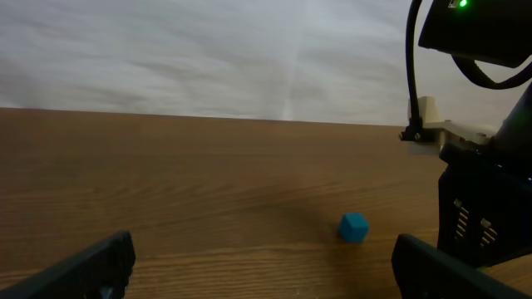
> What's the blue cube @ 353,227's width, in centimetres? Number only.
3.9
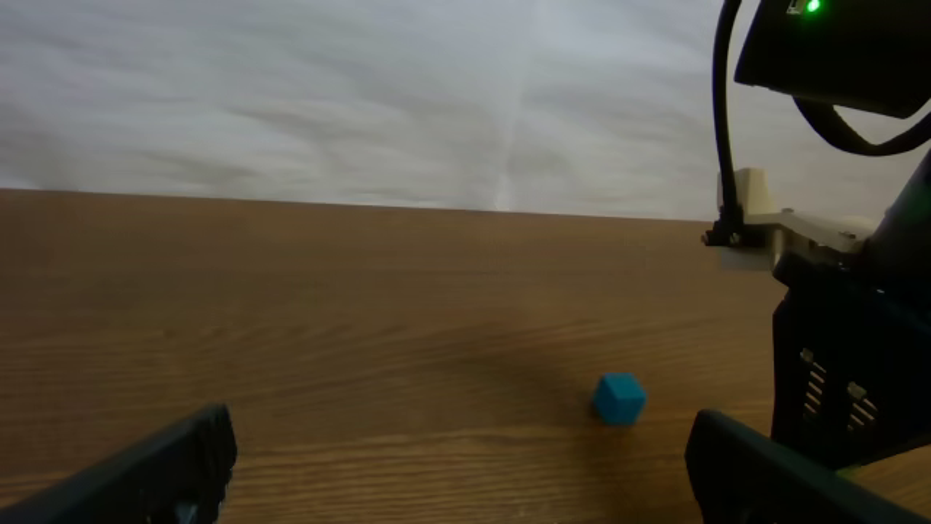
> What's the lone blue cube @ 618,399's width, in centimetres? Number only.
3.9
